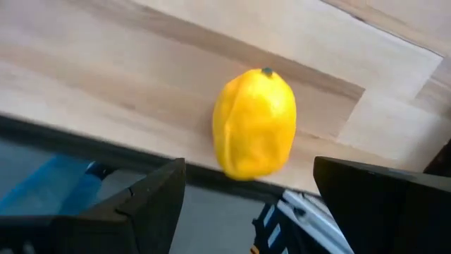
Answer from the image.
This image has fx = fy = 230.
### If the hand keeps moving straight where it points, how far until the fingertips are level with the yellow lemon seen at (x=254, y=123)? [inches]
The yellow lemon seen at (x=254, y=123) is 0.4 inches ahead.

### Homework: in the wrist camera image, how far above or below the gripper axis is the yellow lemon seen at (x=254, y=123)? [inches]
Nudge it 0.7 inches up.

